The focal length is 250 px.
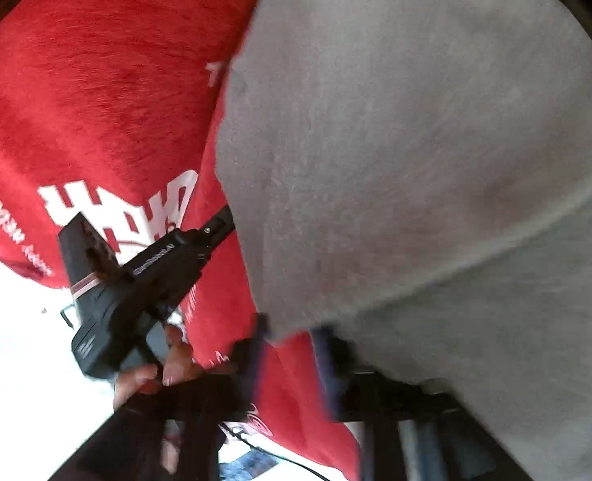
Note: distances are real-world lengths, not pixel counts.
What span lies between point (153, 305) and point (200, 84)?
22.8 centimetres

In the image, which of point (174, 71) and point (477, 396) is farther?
point (174, 71)

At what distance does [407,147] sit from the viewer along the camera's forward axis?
3.20 inches

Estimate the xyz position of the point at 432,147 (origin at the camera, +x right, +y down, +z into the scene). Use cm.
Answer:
(4.8, -3.3, 7.4)

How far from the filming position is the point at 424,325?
0.08 metres

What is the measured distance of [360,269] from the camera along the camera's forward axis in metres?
0.10

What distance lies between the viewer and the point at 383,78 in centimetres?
8.0

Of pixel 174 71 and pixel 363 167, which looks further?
pixel 174 71

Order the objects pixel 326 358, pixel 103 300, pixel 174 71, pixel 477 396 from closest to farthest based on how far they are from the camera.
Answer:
pixel 477 396 → pixel 326 358 → pixel 103 300 → pixel 174 71

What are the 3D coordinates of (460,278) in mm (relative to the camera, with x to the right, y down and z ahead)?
(55, 12, 70)

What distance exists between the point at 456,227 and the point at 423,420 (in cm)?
6.8

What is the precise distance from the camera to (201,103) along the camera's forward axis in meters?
0.25

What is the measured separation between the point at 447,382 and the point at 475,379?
0.01 m

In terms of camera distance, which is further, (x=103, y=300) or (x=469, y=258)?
(x=103, y=300)

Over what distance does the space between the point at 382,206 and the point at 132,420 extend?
0.12 metres

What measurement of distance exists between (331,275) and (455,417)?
80mm

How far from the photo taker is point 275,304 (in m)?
0.14

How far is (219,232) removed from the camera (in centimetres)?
22.8

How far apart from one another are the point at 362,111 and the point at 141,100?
220mm

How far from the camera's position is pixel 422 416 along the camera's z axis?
0.209 feet

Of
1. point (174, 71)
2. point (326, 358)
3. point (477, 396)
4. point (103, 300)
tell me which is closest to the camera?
point (477, 396)

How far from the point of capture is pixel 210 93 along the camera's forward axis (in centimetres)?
24.1

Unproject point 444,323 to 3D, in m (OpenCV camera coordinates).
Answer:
(0.054, 0.029, 0.075)
